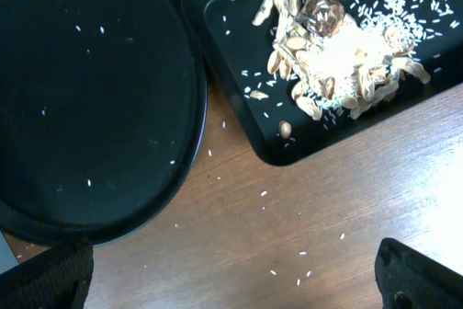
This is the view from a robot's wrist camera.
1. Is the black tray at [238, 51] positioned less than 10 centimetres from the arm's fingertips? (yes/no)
No
